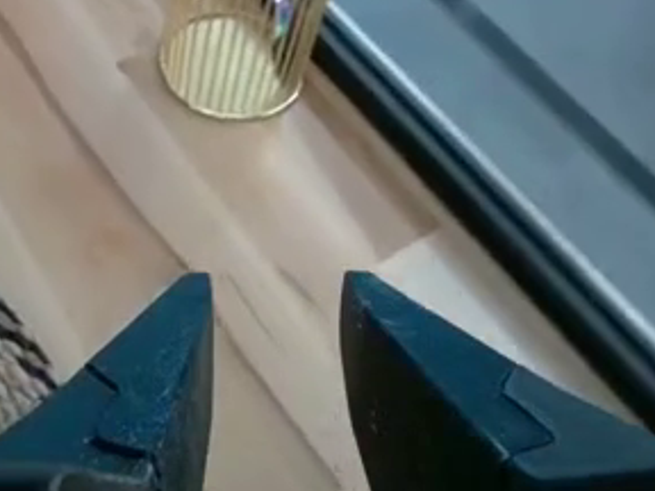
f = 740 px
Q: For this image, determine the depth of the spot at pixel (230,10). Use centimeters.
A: The depth is 31.7 centimeters.
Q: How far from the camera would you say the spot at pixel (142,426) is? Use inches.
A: Somewhere near 2.5 inches.
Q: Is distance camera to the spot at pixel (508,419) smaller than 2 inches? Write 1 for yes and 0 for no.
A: 0
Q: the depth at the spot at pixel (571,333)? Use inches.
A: 13.9 inches.
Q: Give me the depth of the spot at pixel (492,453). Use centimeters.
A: Looks like 6.5 centimeters.
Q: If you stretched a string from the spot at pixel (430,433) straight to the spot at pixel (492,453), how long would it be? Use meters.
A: Looks like 0.013 meters.
